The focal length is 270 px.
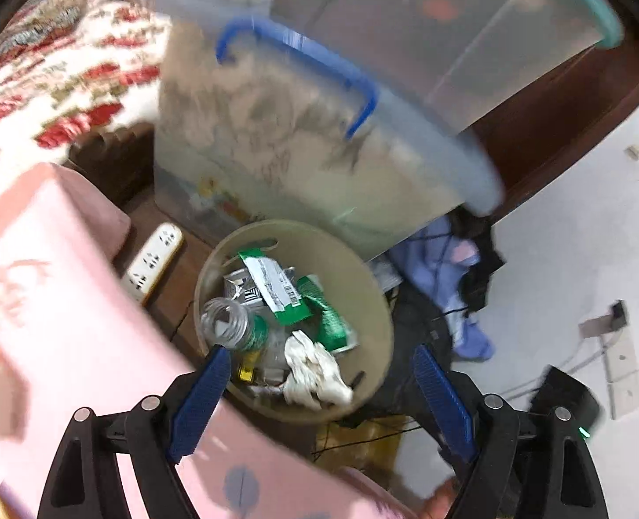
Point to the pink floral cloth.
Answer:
(59, 313)

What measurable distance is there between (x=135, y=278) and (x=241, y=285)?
21.4 cm

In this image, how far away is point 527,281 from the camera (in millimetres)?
663

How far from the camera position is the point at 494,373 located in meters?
0.604

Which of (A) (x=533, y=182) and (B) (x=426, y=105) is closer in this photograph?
(B) (x=426, y=105)

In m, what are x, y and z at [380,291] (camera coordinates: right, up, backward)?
(0.074, -0.038, -0.322)

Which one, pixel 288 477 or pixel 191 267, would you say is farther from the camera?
pixel 191 267

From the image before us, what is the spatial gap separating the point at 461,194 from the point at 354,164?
0.110 meters

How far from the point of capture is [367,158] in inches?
9.86

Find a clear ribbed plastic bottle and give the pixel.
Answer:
(226, 322)

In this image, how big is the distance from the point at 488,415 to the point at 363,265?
27.3cm

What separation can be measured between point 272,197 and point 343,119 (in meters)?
0.137

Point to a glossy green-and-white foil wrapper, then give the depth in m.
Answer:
[279,287], 0.282 m

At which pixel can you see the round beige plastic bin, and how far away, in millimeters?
(376, 309), 321 millimeters

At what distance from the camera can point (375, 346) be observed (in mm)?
296

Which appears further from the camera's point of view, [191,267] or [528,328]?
[528,328]

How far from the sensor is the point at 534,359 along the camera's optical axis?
50.6 centimetres

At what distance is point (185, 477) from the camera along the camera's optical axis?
0.395 ft

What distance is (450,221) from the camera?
1.953 feet

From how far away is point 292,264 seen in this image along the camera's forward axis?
34.5cm

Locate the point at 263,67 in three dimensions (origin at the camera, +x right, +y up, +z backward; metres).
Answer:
(-0.054, 0.187, -0.210)
